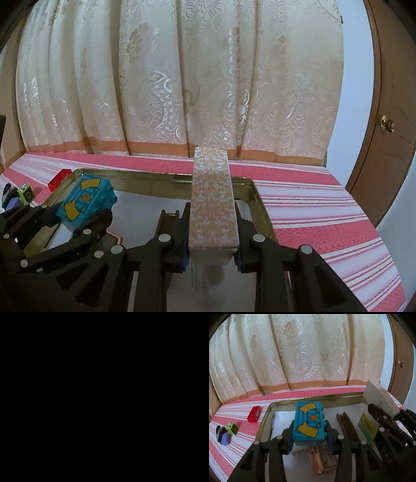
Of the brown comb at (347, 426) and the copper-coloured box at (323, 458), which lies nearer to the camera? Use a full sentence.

Between the copper-coloured box at (323, 458) and the brown comb at (347, 426), the nearer to the camera turns out to be the copper-coloured box.

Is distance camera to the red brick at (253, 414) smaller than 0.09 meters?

no

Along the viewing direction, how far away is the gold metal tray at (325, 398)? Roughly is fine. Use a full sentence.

By my estimate, the gold metal tray at (325, 398) is 0.21 meters from the camera.

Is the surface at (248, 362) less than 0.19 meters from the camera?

no

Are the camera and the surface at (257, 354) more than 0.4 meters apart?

no

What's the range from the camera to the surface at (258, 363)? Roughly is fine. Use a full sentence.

The photo places the surface at (258, 363) at a depth of 0.26 meters.

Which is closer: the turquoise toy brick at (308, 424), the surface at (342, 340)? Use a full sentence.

Comparing the turquoise toy brick at (308, 424) with the surface at (342, 340), the nearer to the camera is the turquoise toy brick at (308, 424).

